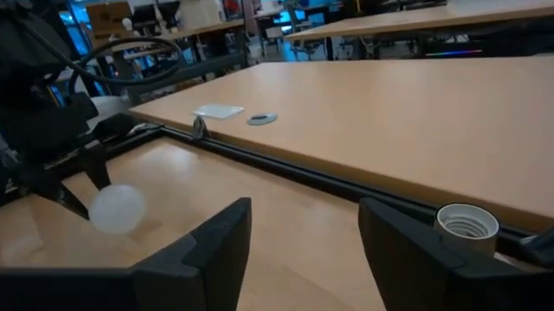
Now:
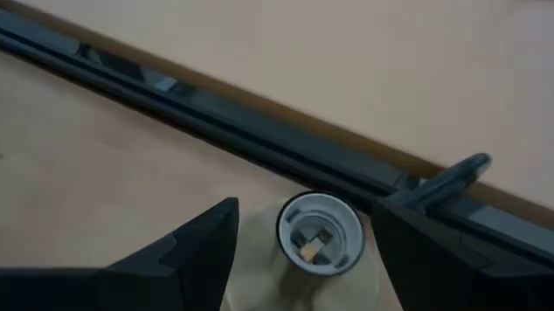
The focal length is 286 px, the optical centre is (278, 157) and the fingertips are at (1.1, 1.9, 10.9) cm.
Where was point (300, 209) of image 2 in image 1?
[448, 215]
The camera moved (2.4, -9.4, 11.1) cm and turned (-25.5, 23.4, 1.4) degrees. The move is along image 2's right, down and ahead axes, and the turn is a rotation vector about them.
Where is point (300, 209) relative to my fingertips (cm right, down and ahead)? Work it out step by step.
Match in image 1: (448, 215)
Lens distortion: small
With the camera's turn undone = (448, 215) rotated by (25.5, -23.4, -1.4) degrees = (314, 82)
Disparity in y = 82 - 209 = -127 px
Pixels from centre = 82 - 157 = -75 px
Depth = (focal length × move down - pixels from centre × move ahead) / disparity = (286 × (-9.4) - (-75) × 11.1) / (-127) = (-2688.4 - (-832.5)) / (-127) = -1855.9 / (-127) = 14.6 cm
Right of the camera = (x - centre x) × depth / focal length = (300 - 278) × 14.6 / 286 = 1.1 cm
Down from the camera = (y - centre y) × depth / focal length = (209 - 157) × 14.6 / 286 = 2.7 cm
Offset = (right, down, depth) - fingertips = (1.1, 2.7, 14.6) - (1.1, 1.9, 10.9) = (0.0, 0.8, 3.7) cm
Would closing now pinch that exact spot? no
